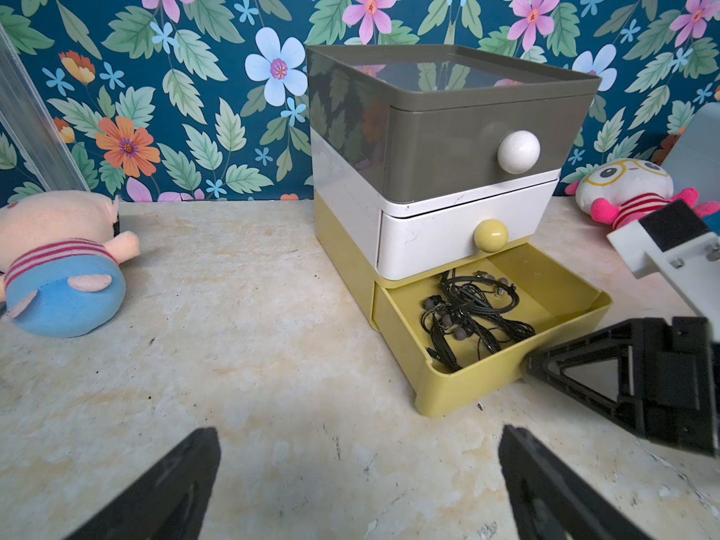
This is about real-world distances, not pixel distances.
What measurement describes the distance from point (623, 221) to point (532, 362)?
1.150ft

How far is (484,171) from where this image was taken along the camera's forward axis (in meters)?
0.24

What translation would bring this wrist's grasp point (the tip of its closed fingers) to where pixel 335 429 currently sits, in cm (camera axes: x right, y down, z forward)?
(-2.2, 7.2, 15.3)

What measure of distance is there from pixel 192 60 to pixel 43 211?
0.27 meters

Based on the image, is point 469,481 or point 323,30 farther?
point 323,30

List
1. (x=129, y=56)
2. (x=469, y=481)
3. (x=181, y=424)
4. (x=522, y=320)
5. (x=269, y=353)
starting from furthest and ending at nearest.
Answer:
(x=129, y=56) → (x=522, y=320) → (x=269, y=353) → (x=181, y=424) → (x=469, y=481)

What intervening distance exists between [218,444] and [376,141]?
199mm

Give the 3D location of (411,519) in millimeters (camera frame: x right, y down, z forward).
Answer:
(36, 162, 207)

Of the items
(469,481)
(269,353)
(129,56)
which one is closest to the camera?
(469,481)

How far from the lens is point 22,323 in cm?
26.7

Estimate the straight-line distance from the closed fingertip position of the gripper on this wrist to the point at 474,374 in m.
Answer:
0.17

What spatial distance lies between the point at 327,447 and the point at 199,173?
46.8 centimetres

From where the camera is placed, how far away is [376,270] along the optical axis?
28.1 cm

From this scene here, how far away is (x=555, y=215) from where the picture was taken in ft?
1.73

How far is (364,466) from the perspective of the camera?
23.0cm

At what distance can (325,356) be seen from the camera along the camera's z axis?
29.9 centimetres

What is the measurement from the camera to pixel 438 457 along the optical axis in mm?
236

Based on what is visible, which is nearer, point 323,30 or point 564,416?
point 564,416

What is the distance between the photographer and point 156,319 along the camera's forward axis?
1.061 feet

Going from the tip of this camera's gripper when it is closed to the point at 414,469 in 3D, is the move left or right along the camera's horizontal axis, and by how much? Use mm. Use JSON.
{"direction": "right", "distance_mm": 40}

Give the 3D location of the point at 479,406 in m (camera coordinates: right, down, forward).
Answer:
(0.107, 0.114, 0.266)

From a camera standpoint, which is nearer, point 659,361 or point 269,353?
point 659,361

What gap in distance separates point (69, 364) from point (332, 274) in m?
0.27

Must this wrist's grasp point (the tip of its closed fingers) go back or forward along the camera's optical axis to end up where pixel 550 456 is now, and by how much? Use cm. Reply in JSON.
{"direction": "back", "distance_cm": 1.9}

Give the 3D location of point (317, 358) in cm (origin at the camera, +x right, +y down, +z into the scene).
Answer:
(-4.2, 8.1, 29.6)

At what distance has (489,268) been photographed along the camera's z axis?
15.23 inches

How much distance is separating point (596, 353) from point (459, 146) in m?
0.17
